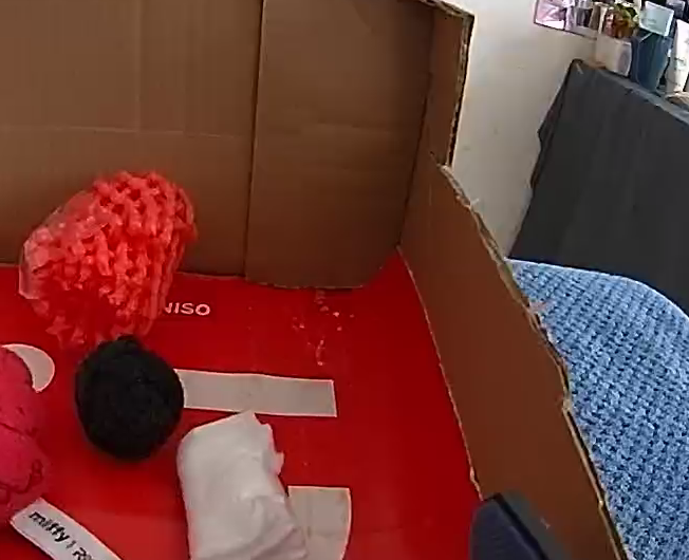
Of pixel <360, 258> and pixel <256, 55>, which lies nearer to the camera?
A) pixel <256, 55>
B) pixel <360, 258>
A) pixel <256, 55>
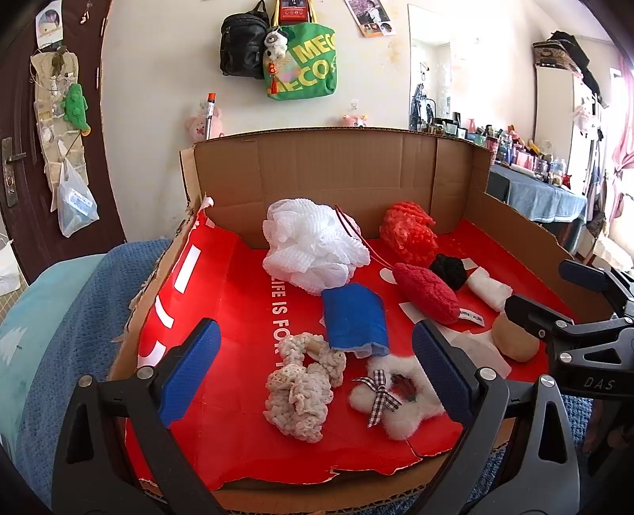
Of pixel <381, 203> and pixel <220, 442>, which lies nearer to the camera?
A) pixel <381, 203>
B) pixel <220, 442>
B) pixel <220, 442>
